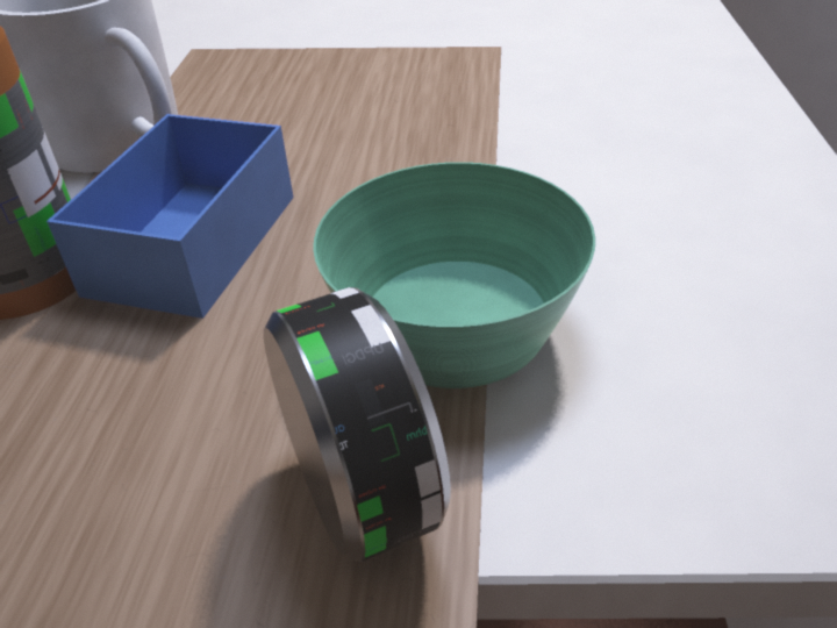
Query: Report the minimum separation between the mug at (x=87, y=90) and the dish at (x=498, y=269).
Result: 14 centimeters
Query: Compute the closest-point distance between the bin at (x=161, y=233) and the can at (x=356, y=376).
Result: 9 centimeters
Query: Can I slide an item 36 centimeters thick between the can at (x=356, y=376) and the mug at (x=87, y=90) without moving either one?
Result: no
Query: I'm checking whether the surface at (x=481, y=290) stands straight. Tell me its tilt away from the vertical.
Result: 90 degrees
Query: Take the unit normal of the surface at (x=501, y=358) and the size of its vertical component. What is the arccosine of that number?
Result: 70 degrees
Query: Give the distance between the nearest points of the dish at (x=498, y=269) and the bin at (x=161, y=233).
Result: 6 centimeters
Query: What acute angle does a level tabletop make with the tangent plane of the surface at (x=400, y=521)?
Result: 89 degrees
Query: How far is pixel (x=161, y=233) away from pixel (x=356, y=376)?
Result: 24 centimeters
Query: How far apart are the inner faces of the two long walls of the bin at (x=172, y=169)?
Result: 6 centimeters
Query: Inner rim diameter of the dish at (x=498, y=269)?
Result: 11 centimeters
